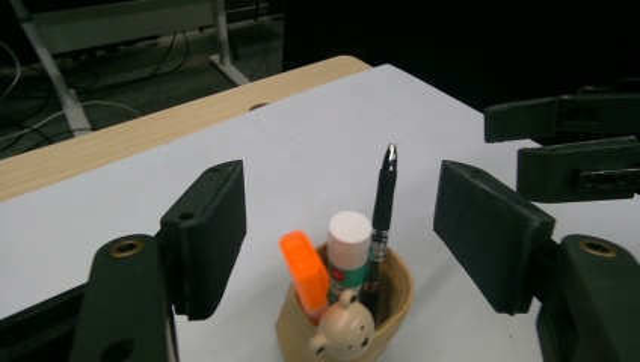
* **point [86, 73] distance from point [58, 156] (centimetres):** 162.8
* **point [450, 55] camera depth (centimetres):** 92.9
* **point [58, 156] camera range (centimetres):** 38.5
* **estimated depth of point [251, 49] (centimetres):** 198.1
